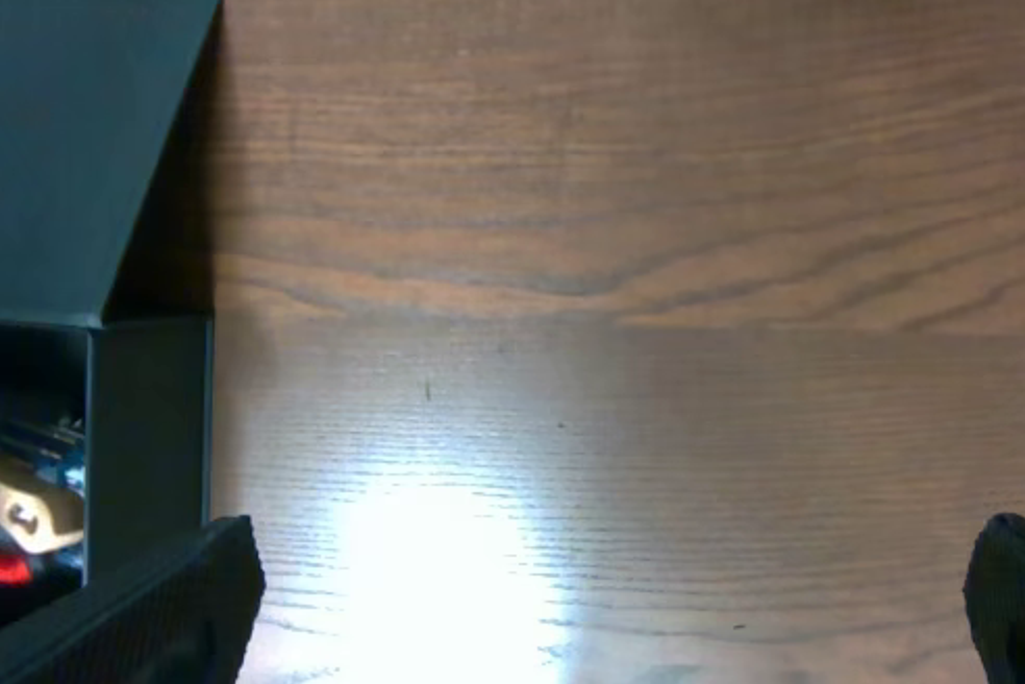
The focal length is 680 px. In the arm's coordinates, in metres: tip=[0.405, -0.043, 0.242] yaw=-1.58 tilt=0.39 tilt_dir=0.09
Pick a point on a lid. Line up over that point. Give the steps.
Lid: at (57, 34)
Where the gripper would land: (600, 373)
Gap right in the image ≈ -0.273 m
Gap up in the image ≈ 0.170 m
Image right, in the arm's axes = (cos(yaw), sin(yaw)) = (cos(-1.58), sin(-1.58)) = (-0.009, -1.000)
Image up, in the arm's axes = (-sin(yaw), cos(yaw)) = (1.000, -0.009)
Move = gap right * image right + gap up * image up = -0.273 * (-0.009, -1.000) + 0.170 * (1.000, -0.009) = (0.172, 0.271) m
Goal = tip + move = (0.405, -0.043) + (0.172, 0.271) = (0.577, 0.228) m
Distance to move = sqrt(0.172^2 + 0.271^2) = 0.321 m
Lined up already (within 0.02 m)? 0.321 >= 0.02, so no
